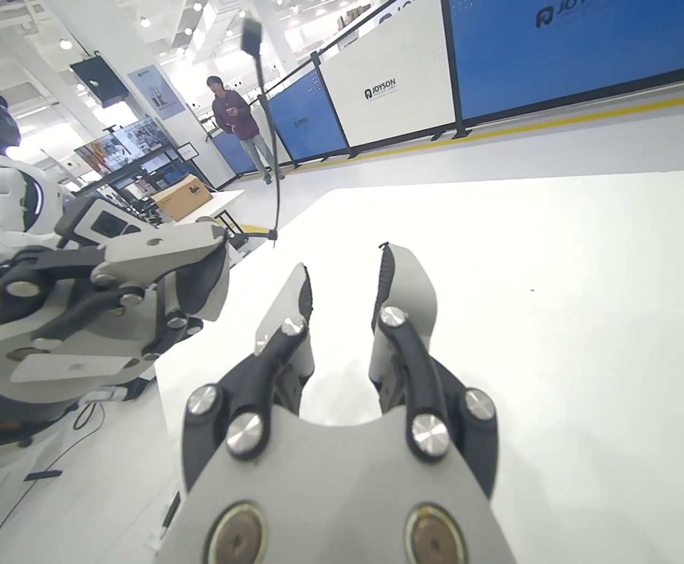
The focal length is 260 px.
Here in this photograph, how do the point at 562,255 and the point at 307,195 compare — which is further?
the point at 307,195

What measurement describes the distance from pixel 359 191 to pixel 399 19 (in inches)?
85.05

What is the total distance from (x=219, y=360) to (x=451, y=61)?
8.061ft

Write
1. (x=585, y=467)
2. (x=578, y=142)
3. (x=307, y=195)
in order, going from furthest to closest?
(x=307, y=195)
(x=578, y=142)
(x=585, y=467)

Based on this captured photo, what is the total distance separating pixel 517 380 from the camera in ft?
0.636

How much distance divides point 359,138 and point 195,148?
338.7 centimetres

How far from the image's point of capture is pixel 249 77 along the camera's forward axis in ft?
14.067

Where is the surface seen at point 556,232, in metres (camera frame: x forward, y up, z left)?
(0.277, 0.042, -0.242)

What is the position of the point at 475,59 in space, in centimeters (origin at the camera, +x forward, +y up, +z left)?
(172.9, 151.2, -93.2)

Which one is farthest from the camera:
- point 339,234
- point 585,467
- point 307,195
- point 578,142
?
point 307,195

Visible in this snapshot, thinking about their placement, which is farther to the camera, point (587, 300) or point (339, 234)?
point (339, 234)

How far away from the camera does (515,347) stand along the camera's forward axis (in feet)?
0.692

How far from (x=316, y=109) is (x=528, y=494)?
3425 millimetres

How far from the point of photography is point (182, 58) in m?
4.118

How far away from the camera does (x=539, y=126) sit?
5.394ft

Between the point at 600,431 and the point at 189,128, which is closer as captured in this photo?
the point at 600,431

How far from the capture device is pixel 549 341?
0.672 feet

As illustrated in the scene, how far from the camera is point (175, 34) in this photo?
13.013 feet

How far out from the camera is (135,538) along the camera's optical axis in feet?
2.907

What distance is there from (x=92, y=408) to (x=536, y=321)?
244.4 cm

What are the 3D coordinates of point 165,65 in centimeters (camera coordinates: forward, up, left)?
(403.0, 346.9, 308.5)

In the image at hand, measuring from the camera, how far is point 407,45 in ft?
6.290

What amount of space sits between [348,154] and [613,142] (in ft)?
8.051
